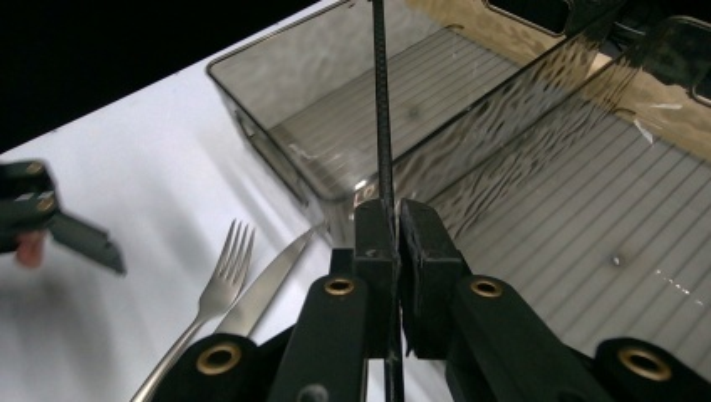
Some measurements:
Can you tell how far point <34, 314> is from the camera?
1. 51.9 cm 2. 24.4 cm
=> 2
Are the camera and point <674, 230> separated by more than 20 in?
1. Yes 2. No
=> 2
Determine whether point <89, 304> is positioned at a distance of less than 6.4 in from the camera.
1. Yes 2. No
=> 2
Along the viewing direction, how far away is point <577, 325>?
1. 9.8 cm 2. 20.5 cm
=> 2
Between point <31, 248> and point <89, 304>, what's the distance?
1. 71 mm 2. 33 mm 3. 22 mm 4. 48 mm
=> 1
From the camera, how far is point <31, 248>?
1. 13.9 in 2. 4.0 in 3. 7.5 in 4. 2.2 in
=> 3
